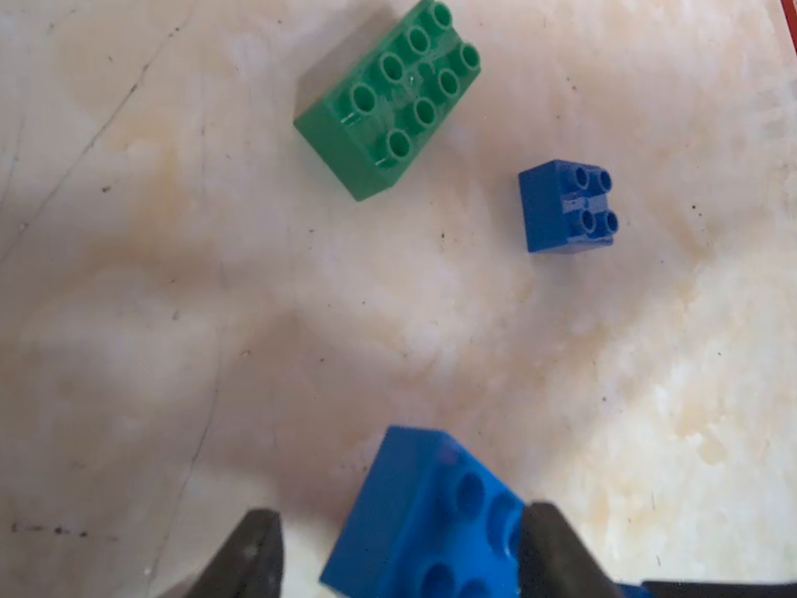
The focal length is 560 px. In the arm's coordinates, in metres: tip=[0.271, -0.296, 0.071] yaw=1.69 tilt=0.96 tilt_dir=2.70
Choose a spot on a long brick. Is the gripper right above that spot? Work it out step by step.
Long brick: at (439, 553)
Spot straight below the gripper: (378, 529)
Gap right in the image ≈ 0.011 m
Gap up in the image ≈ -0.005 m
Image right, in the arm's axes = (cos(yaw), sin(yaw)) = (cos(1.69), sin(1.69)) = (-0.119, 0.993)
Image up, in the arm's axes = (-sin(yaw), cos(yaw)) = (-0.993, -0.119)
Move = gap right × image right + gap up × image up = 0.011 × (-0.119, 0.993) + (-0.005) × (-0.993, -0.119) = (0.004, 0.012) m
Target = tip + move = (0.271, -0.296) + (0.004, 0.012) = (0.275, -0.284) m
Distance to move = √(0.004² + 0.012²) = 0.013 m
Lined up (within 0.02 m)? 0.013 < 0.02, so yes
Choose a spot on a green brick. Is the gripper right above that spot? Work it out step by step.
Green brick: at (391, 96)
Spot straight below the gripper: (378, 529)
Gap right in the image ≈ 0.028 m
Gap up in the image ≈ 0.104 m
Image right, in the arm's axes = (cos(yaw), sin(yaw)) = (cos(1.69), sin(1.69)) = (-0.119, 0.993)
Image up, in the arm's axes = (-sin(yaw), cos(yaw)) = (-0.993, -0.119)
Move = gap right × image right + gap up × image up = 0.028 × (-0.119, 0.993) + 0.104 × (-0.993, -0.119) = (-0.107, 0.015) m
Target = tip + move = (0.271, -0.296) + (-0.107, 0.015) = (0.164, -0.281) m
Distance to move = √((-0.107)² + 0.015²) = 0.108 m
Lined up (within 0.02 m)? 0.108 ≥ 0.02, so no
